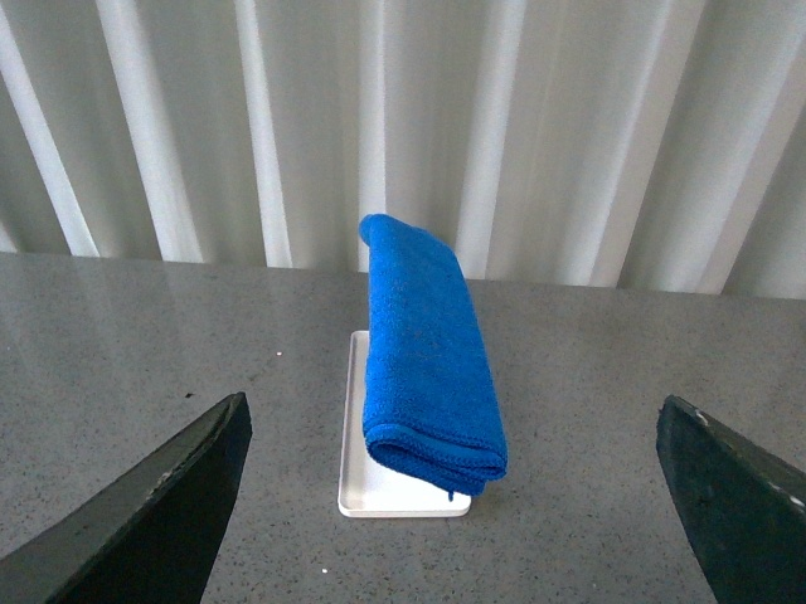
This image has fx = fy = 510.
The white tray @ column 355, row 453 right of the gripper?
No

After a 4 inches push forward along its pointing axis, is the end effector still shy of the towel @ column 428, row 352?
Yes

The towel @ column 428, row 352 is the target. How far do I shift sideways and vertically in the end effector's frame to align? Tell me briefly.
It's 0.4 inches to the right and 5.5 inches down.

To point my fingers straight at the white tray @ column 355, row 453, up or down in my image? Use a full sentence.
In the camera picture, the vertical way to aim at the white tray @ column 355, row 453 is down.

